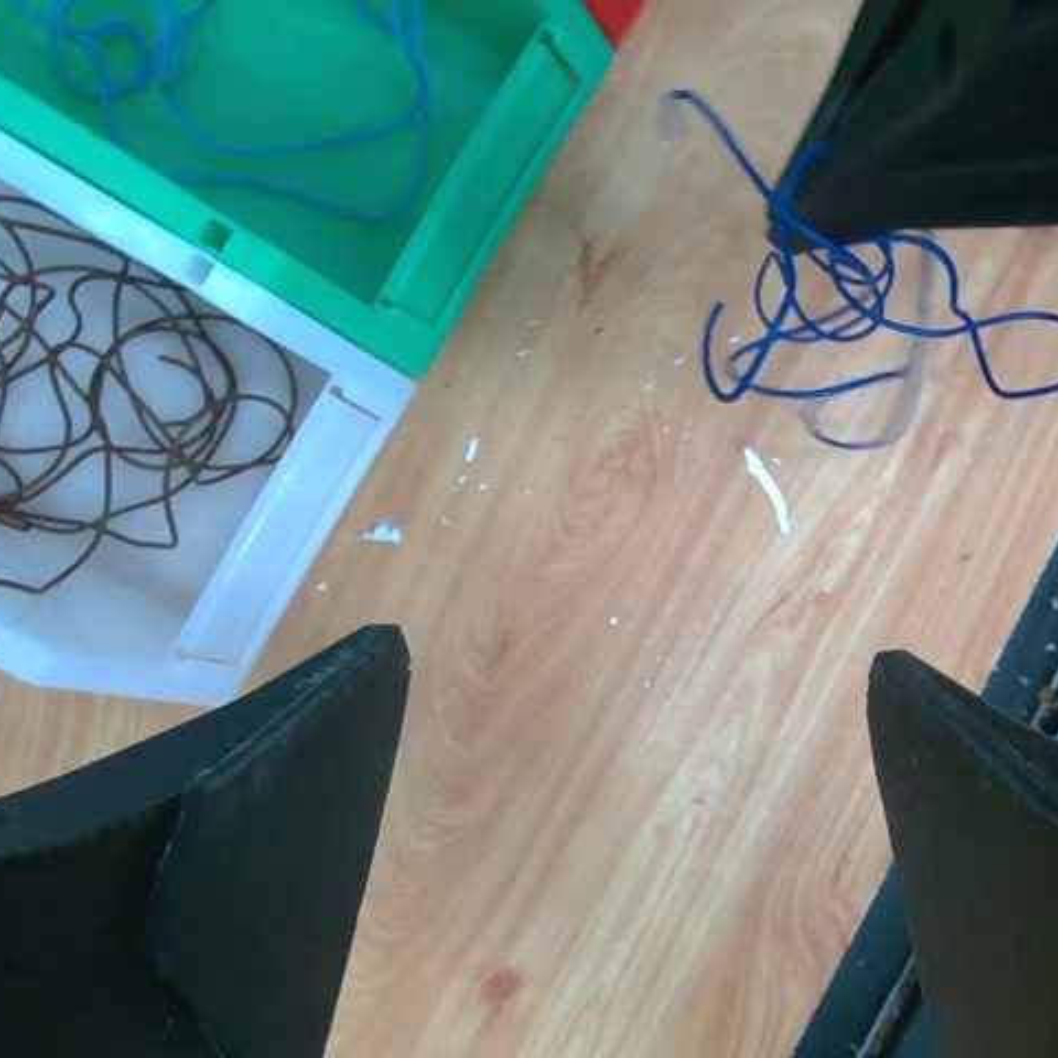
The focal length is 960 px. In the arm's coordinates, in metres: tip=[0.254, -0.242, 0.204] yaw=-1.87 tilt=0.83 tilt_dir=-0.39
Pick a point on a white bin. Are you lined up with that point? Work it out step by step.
White bin: pixel (150, 629)
Spot straight below the gripper: (585, 566)
Offset right in the image ≈ -0.135 m
Offset up in the image ≈ -0.018 m
Image right, in the arm's axes = (cos(yaw), sin(yaw)) = (cos(-1.87), sin(-1.87)) = (-0.295, -0.956)
Image up, in the arm's axes = (-sin(yaw), cos(yaw)) = (0.956, -0.295)
Move = offset right × image right + offset up × image up = -0.135 × (-0.295, -0.956) + (-0.018) × (0.956, -0.295) = (0.023, 0.134) m
Target = tip + move = (0.254, -0.242) + (0.023, 0.134) = (0.277, -0.108) m
Length of the move = √(0.023² + 0.134²) = 0.136 m
Lined up (within 0.02 m)? 0.136 ≥ 0.02, so no
